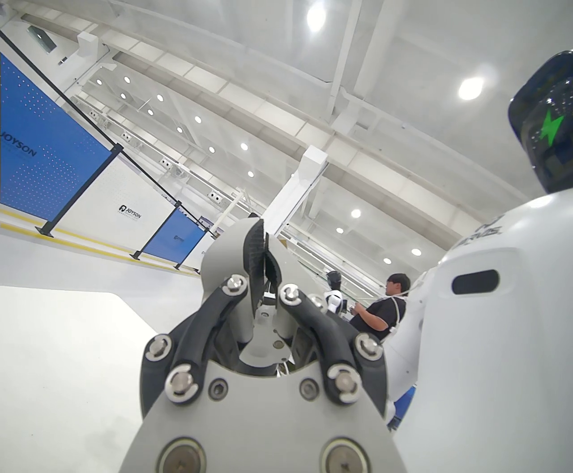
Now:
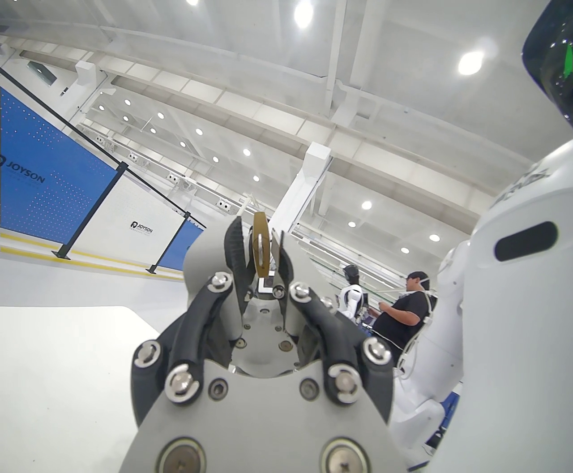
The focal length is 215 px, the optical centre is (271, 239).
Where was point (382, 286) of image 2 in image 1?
[362, 293]
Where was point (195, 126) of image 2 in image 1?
[194, 113]
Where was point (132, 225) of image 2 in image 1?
[121, 209]
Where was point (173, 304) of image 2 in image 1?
[155, 293]
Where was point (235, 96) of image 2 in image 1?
[239, 89]
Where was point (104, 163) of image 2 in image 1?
[98, 142]
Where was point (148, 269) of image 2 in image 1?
[132, 255]
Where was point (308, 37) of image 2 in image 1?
[318, 41]
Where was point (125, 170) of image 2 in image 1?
[120, 152]
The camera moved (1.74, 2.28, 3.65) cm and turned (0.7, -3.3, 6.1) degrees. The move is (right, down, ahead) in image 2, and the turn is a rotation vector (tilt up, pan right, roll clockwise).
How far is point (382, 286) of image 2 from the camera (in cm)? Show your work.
Match in image 1: (362, 293)
Lens distortion: small
Without the rotation = (362, 293) rotated by (-0.7, 3.3, -6.1) degrees = (383, 286)
Shift in x = 383 - 382 = 1 px, too small to triangulate
Depth ≈ 889.5 cm
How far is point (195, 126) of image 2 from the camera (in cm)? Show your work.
Match in image 1: (194, 113)
Lens distortion: small
Without the rotation = (194, 113) rotated by (-0.7, 3.3, -6.1) degrees = (196, 127)
Shift in x = 196 - 195 = 1 px, too small to triangulate
Depth ≈ 898.2 cm
